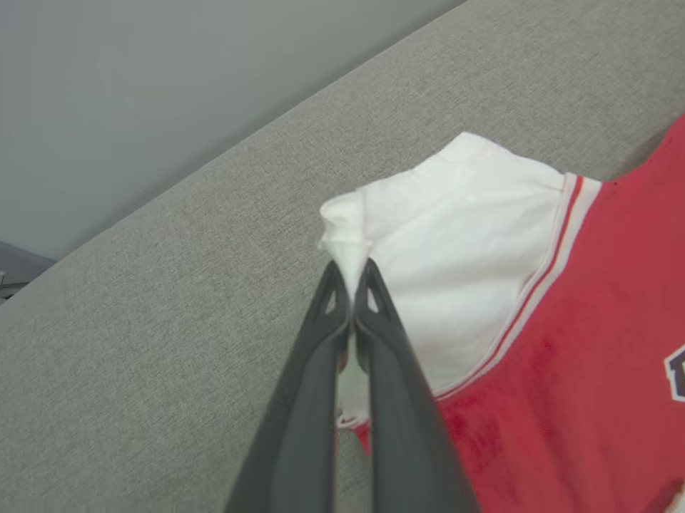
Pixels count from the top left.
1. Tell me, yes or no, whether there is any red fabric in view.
Yes, there is red fabric in view.
2. Out of the shirt near x=654, y=341 and the point near x=96, y=92, which one is the farther away?
point near x=96, y=92
3. How far from the camera would you say the spot at pixel x=72, y=90 is, in millimetres? Number only.
339
4. The spot at pixel x=18, y=483: more than 140mm from the lens or not? Reply YES or NO.
YES
5. Give the depth of the spot at pixel x=611, y=65 relative to the camera. Measure in millimetres. Number only.
233
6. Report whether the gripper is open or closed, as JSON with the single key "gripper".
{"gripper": "closed"}
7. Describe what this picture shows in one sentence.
A gripper is pinching the white part of a red and white garment lying on a grey, fabric-like surface.
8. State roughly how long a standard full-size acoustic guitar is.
A standard full-size acoustic guitar is roughly one metre long.
